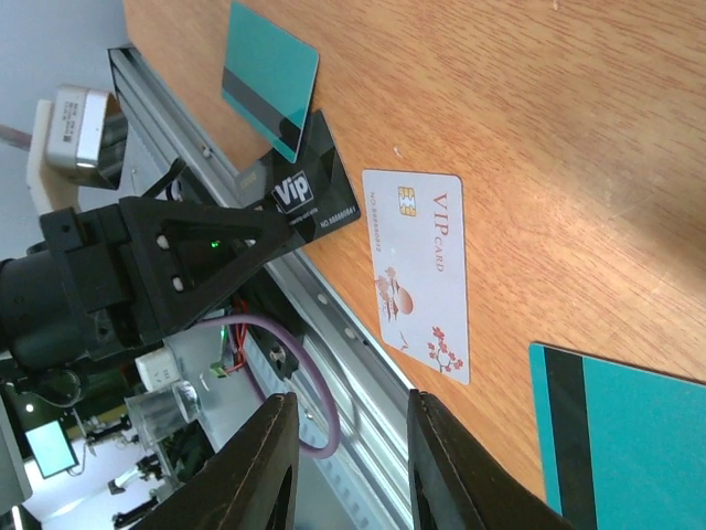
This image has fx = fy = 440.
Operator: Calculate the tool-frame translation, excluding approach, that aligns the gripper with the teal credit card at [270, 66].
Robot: 4.3 centimeters left, 6.6 centimeters up
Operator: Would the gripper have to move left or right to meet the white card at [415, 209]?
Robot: Right
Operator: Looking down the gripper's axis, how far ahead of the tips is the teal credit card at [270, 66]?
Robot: Approx. 17.0 centimeters
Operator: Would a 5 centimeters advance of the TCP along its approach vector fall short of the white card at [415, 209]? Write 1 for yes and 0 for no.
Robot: 1
